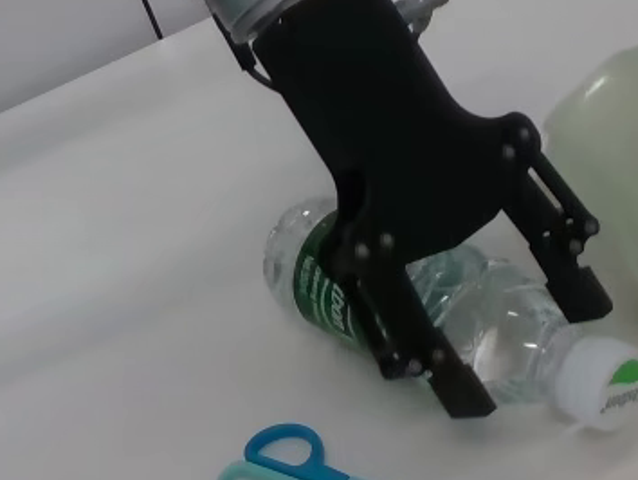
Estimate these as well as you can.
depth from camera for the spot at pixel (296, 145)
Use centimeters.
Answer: 66.6
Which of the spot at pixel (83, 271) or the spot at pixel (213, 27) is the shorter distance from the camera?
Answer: spot at pixel (83, 271)
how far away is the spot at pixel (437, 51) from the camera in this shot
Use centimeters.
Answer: 70.6
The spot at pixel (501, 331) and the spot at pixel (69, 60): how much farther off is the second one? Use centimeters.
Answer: 44.6
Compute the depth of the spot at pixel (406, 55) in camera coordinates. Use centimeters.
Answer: 35.9
